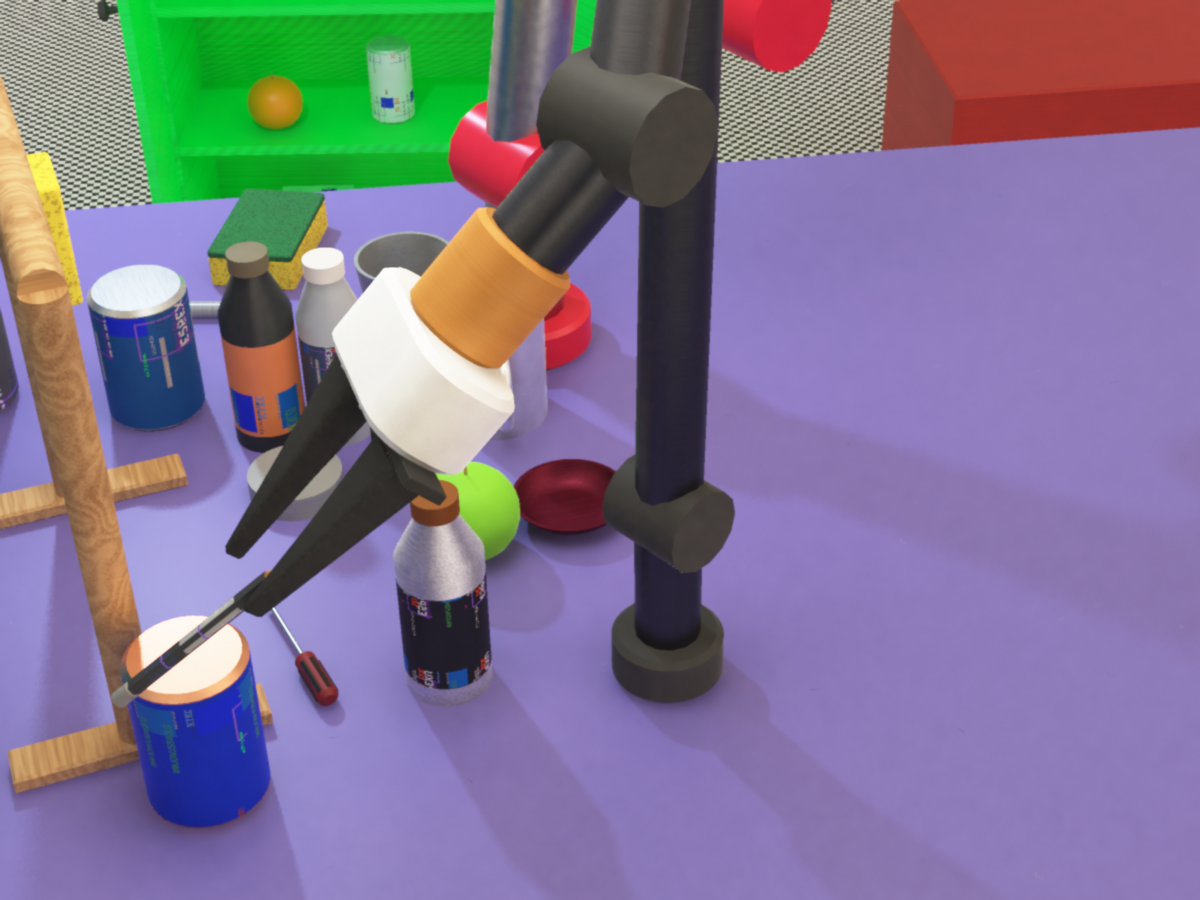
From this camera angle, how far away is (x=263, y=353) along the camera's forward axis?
4.524 feet

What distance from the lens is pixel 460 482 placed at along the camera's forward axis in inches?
50.75

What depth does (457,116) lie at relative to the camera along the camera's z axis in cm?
294.2

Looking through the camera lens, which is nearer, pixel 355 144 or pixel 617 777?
pixel 617 777

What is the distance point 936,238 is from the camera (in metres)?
1.676

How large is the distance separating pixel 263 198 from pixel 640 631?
67.6 cm

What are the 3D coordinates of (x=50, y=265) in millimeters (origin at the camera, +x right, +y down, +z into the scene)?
(-288, -97, 987)

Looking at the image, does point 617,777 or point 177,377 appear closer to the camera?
point 617,777

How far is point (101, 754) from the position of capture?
3.808 feet

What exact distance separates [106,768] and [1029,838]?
1.842 feet

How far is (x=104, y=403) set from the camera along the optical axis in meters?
1.488

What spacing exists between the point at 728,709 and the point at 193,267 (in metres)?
0.711

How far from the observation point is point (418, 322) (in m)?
0.852

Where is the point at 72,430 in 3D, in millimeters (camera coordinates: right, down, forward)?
(-287, -11, 1025)

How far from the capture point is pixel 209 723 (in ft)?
3.528

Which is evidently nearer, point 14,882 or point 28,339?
point 28,339

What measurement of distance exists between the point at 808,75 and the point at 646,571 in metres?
2.582
